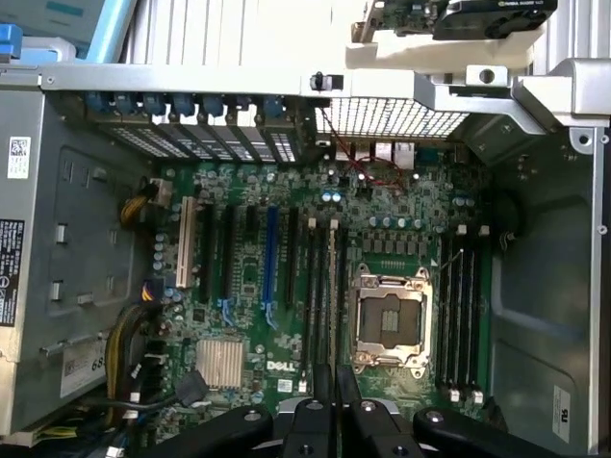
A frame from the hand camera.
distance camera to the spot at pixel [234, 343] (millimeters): 357
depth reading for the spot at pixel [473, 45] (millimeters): 370
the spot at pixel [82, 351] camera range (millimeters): 282
